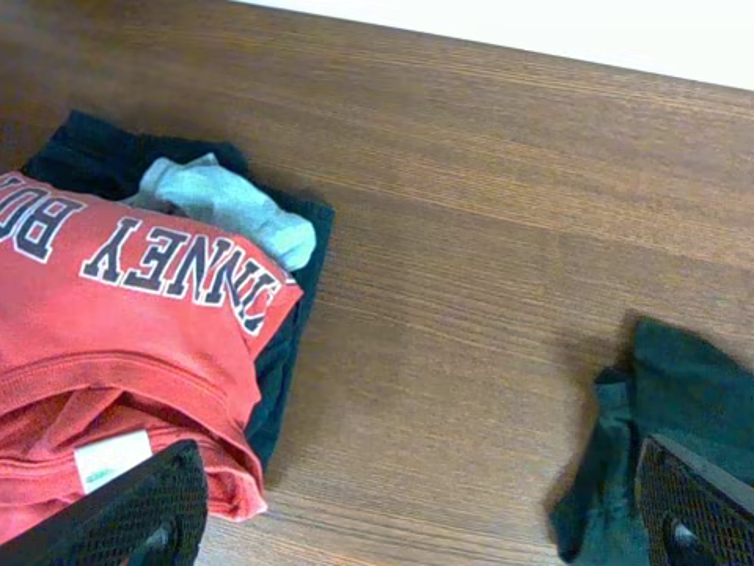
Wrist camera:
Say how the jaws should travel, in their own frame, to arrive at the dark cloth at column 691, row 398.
right by 7.6 inches, down by 6.5 inches, forward by 8.8 inches
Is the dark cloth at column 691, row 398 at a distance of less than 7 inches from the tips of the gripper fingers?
no
